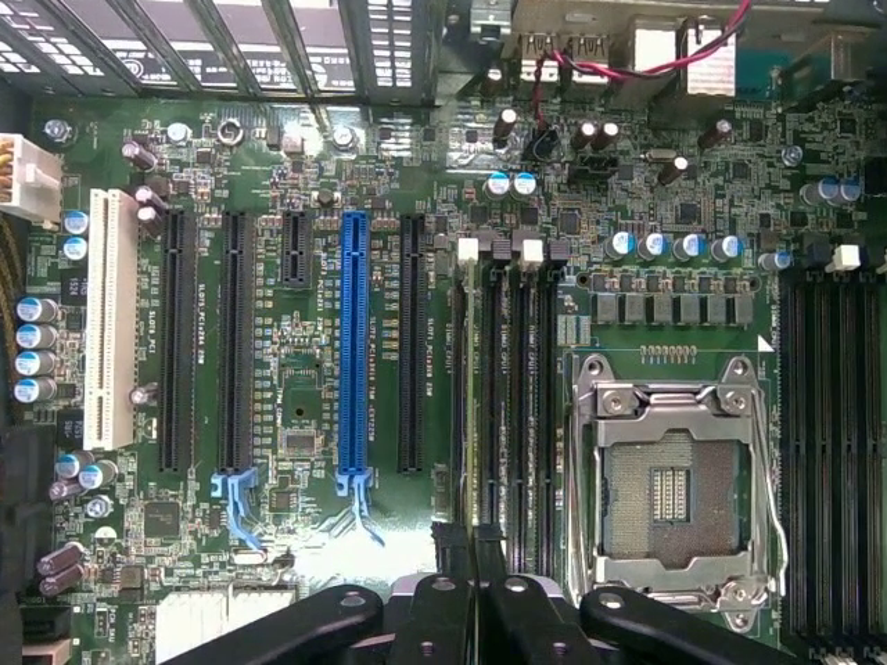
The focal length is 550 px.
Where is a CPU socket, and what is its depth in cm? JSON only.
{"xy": [682, 520], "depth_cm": 20.2}
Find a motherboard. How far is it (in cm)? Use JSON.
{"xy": [319, 338], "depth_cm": 19.8}
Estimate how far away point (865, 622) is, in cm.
20.5
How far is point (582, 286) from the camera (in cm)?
20.5
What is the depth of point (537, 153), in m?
0.202
